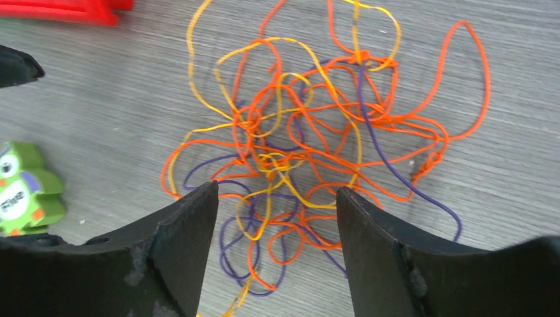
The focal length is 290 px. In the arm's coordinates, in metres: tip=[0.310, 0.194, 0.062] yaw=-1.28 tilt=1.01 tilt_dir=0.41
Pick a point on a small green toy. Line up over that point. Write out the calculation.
Small green toy: pixel (32, 187)
Going straight down, the gripper lands at: (289, 191)
Offset right in the picture ≈ -0.192 m
Offset up in the picture ≈ 0.002 m
Picture right, in the arm's axes = (cos(yaw), sin(yaw)) = (cos(-1.28), sin(-1.28)) = (0.287, -0.958)
Picture up, in the arm's axes = (-sin(yaw), cos(yaw)) = (0.958, 0.287)
Move = offset right × picture right + offset up × picture up = -0.192 × (0.287, -0.958) + 0.002 × (0.958, 0.287) = (-0.053, 0.185) m
New position = tip + move = (0.310, 0.194) + (-0.053, 0.185) = (0.257, 0.379) m
Length of the move = √((-0.053)² + 0.185²) = 0.192 m
Lined up before moving (within 0.02 m)? 0.192 ≥ 0.02, so no
